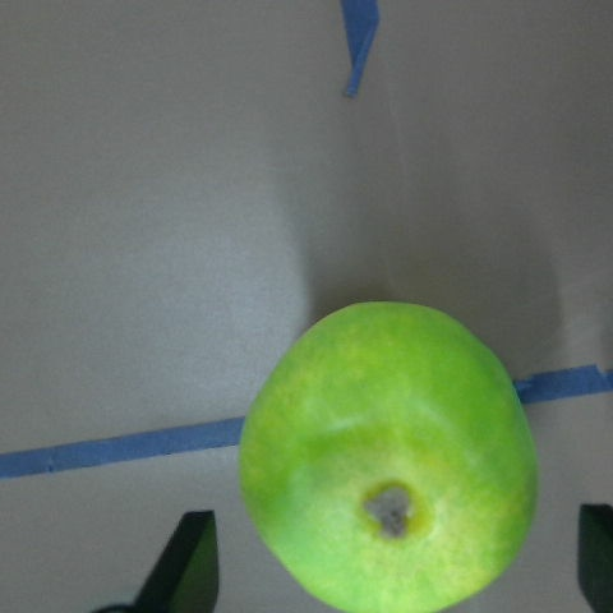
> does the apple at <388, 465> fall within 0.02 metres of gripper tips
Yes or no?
no
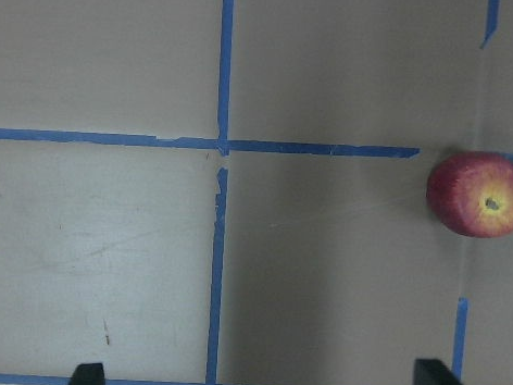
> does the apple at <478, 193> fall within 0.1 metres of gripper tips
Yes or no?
no
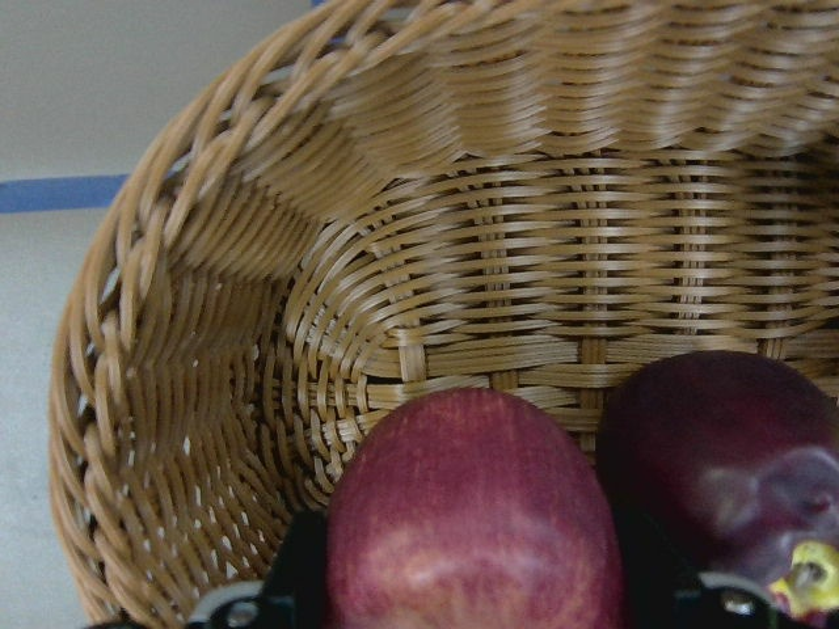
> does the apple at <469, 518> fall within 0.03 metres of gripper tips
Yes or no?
no
